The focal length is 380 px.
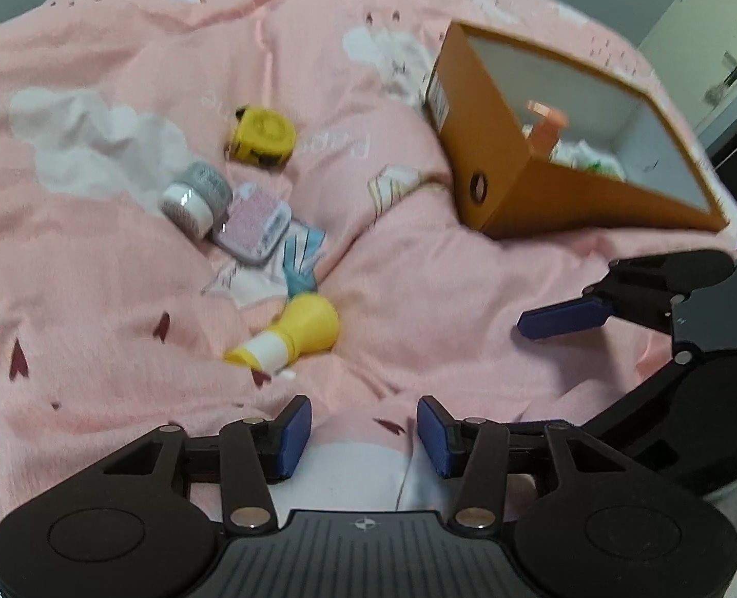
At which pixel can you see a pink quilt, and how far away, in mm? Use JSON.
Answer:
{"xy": [414, 301], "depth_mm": 232}

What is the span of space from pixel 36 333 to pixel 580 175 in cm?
30.7

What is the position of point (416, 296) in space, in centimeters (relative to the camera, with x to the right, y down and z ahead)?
(2.9, -0.1, 23.3)

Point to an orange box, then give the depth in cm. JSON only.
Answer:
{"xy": [496, 142], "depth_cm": 25.9}

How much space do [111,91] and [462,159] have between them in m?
0.29

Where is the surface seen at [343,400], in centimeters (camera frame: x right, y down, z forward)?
(-1.4, 5.7, 20.9)

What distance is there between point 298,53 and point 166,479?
15.17 inches

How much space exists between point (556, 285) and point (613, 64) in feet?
3.44

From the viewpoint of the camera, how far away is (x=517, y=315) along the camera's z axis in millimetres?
224

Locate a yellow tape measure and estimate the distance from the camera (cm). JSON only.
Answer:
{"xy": [263, 137], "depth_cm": 27.3}

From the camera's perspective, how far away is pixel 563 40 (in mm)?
750

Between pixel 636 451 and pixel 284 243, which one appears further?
pixel 284 243

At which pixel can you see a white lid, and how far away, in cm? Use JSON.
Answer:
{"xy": [196, 198], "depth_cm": 20.7}

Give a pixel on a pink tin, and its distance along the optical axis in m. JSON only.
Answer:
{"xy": [255, 224], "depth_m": 0.252}

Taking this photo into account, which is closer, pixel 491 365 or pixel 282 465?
pixel 282 465

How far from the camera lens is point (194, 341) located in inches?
6.68

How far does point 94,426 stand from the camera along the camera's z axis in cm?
9.2

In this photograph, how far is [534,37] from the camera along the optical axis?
0.66 metres

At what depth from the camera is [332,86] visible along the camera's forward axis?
0.31 m

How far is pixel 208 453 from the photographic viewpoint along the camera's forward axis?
83mm

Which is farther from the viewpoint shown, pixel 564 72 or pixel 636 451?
pixel 564 72

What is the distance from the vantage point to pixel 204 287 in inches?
7.86
